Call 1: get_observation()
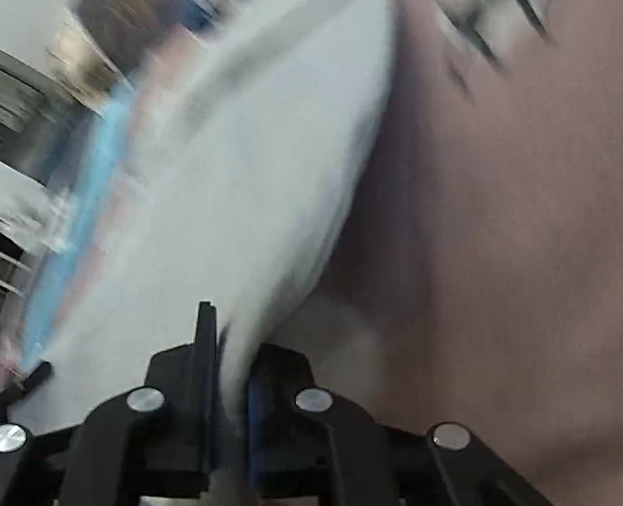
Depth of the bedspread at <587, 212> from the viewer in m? 0.110 m.
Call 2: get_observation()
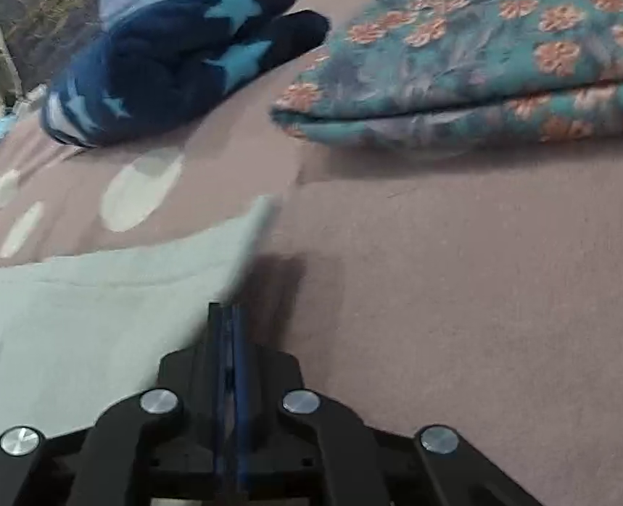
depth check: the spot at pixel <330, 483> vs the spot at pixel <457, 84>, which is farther The spot at pixel <457, 84>.
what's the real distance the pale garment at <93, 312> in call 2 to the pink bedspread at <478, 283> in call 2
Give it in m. 0.180 m.
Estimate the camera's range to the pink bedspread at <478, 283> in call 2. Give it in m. 0.126 m.
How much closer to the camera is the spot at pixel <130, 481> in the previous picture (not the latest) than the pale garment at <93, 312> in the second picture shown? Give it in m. 0.145 m.
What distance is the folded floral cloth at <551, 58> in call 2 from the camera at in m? 0.122 m.
